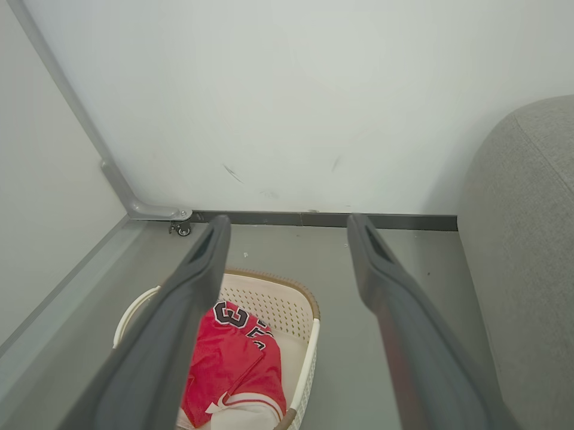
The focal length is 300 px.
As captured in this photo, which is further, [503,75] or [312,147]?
[312,147]

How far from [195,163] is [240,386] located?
50.4 centimetres

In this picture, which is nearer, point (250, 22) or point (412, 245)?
point (250, 22)

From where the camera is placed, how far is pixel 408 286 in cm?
7.6

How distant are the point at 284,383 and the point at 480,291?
12.85 inches

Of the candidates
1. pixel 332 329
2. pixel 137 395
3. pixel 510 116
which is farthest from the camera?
pixel 332 329

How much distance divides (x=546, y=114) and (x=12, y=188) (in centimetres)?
88.6

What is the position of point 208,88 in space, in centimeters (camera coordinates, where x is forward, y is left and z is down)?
(58.1, 15.5, -25.5)

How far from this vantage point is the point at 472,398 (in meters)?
0.05

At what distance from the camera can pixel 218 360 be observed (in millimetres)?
489

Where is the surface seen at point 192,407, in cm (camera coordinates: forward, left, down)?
(45.6, 14.9, 30.4)

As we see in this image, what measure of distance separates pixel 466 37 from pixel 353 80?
0.17m

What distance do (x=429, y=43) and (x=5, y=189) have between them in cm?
79.9

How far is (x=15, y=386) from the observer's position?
1.818ft

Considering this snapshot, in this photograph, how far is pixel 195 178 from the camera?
0.76 meters

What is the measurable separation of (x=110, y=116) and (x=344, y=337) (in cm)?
71.7

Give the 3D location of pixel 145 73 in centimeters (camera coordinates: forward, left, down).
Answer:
(59.0, 29.2, -29.4)

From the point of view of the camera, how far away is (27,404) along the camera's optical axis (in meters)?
0.53

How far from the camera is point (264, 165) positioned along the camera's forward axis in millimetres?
682

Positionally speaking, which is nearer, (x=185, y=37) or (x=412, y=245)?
(x=185, y=37)

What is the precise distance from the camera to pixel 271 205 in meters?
0.77

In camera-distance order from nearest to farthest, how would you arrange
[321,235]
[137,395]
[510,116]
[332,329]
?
1. [137,395]
2. [510,116]
3. [332,329]
4. [321,235]

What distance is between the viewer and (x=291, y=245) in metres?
0.75
